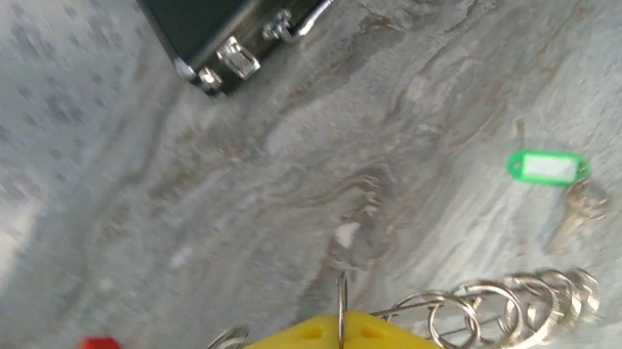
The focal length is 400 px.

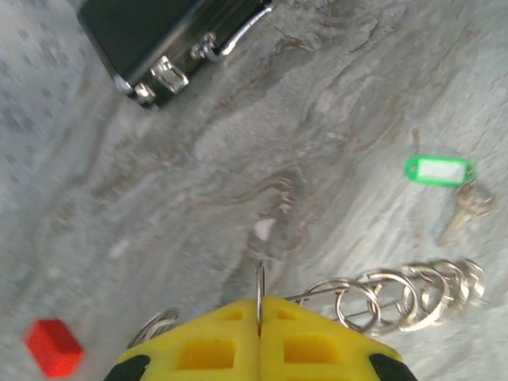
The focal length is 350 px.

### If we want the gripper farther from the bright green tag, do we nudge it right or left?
Left

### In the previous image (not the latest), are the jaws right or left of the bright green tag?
Left

